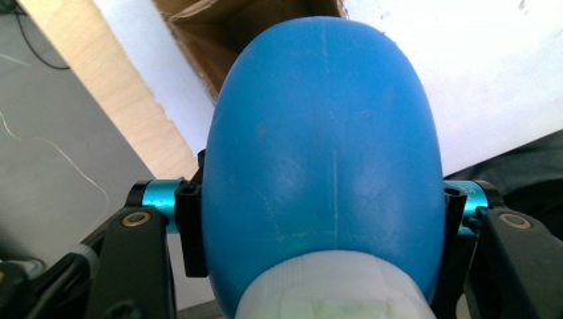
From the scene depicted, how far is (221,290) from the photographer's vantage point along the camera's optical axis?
0.235ft

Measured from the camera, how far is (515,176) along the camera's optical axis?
0.458 meters

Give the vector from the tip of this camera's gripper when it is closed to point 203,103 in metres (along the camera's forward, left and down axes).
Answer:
(0.256, 0.109, -0.080)

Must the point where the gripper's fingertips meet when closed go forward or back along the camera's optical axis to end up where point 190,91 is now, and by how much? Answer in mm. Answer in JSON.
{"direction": "forward", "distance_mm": 253}

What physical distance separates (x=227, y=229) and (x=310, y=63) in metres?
0.045

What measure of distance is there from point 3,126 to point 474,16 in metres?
1.616

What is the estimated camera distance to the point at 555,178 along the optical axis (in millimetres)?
434

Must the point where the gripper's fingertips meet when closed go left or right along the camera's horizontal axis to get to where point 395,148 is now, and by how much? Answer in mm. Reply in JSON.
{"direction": "right", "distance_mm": 17}

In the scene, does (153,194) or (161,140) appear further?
(161,140)

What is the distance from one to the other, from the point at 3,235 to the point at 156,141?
162.3 centimetres

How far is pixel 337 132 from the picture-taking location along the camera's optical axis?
67 mm

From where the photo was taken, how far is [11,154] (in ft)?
4.064

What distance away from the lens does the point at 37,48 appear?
1.044 metres

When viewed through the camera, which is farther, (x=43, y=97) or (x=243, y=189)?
(x=43, y=97)

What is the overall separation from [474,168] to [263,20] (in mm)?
425

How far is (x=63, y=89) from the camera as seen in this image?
110.0cm

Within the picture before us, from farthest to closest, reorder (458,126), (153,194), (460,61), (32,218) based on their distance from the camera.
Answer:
(32,218) → (458,126) → (460,61) → (153,194)

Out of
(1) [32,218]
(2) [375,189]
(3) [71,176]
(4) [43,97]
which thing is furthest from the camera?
(1) [32,218]

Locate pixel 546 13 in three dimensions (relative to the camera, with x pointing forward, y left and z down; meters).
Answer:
(0.303, -0.279, -0.153)

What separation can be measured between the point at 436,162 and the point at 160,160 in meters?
0.396

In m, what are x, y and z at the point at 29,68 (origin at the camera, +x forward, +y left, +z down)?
(1.075, 0.946, -0.342)

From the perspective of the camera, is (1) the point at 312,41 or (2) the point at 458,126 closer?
(1) the point at 312,41

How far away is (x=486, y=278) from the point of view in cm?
7.0

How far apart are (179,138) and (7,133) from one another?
129.2cm

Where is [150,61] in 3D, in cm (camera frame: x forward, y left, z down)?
(35.7, 16.3, -12.2)

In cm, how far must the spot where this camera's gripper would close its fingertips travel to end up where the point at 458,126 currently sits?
32.3

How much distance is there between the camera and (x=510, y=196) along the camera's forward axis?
45.2 centimetres
